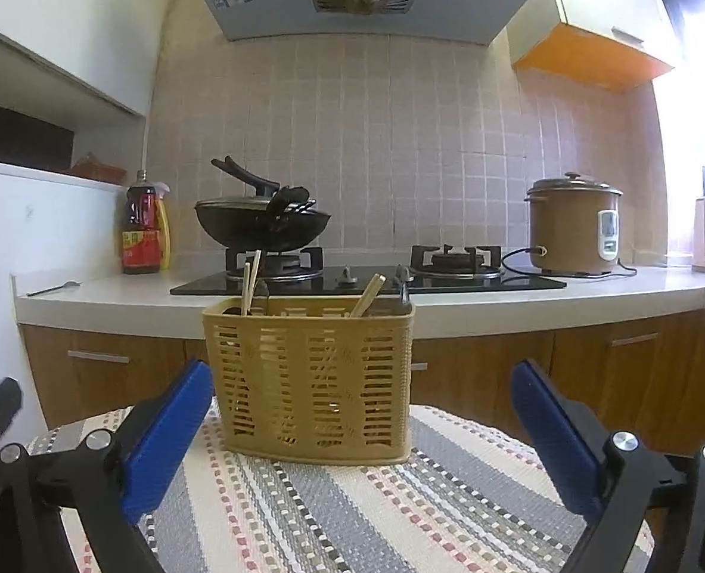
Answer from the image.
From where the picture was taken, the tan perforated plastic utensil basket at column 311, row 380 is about 301 millimetres away.
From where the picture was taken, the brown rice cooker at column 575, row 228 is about 770 millimetres away.
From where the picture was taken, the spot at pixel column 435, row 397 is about 546 millimetres away.
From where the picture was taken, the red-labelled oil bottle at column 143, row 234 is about 879 millimetres away.
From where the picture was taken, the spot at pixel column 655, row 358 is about 564 millimetres away.
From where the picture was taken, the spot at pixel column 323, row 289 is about 626 millimetres away.
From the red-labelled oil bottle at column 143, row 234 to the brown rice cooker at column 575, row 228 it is 1119 millimetres.
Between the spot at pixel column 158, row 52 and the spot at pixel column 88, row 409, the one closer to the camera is the spot at pixel column 88, row 409.
